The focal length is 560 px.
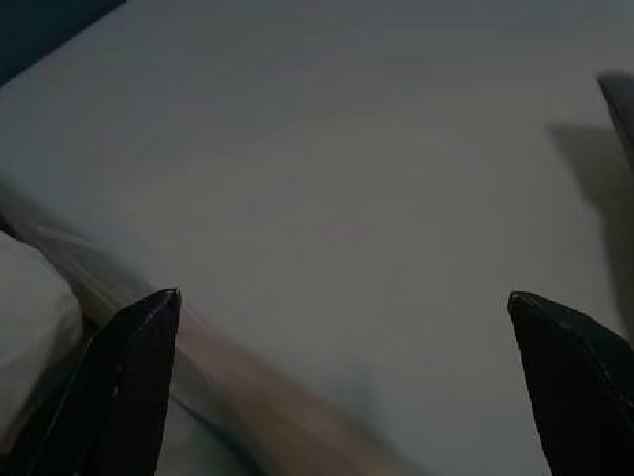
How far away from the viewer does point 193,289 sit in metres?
0.419

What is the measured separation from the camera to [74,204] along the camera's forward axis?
1.693 feet

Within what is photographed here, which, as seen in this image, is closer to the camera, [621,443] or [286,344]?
[621,443]

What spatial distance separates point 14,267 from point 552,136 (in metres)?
0.428

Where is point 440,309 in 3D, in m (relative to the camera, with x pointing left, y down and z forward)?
(-0.083, 0.048, 0.374)

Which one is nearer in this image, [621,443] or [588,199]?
[621,443]

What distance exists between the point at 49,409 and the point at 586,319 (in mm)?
84

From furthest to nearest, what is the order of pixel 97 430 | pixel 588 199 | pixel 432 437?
1. pixel 588 199
2. pixel 432 437
3. pixel 97 430

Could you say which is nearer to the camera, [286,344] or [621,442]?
[621,442]

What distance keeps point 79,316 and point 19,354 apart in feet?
0.207

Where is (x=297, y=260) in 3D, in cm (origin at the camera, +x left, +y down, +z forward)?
(1.5, 1.7, 42.0)

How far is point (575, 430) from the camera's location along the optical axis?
8.7 cm

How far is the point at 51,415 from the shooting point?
0.073 metres

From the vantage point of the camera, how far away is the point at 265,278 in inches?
16.32

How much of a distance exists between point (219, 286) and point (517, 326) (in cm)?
32.6

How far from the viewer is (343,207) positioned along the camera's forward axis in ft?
1.461

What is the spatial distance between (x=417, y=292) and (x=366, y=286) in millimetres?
35

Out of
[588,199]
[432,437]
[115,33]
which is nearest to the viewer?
[432,437]

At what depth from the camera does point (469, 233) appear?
0.408m

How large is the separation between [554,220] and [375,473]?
216 mm

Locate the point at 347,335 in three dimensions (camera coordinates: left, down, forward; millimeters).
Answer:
(-20, 65, 373)

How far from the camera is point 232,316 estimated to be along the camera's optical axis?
1.305 feet

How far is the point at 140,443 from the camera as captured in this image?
3.30 inches
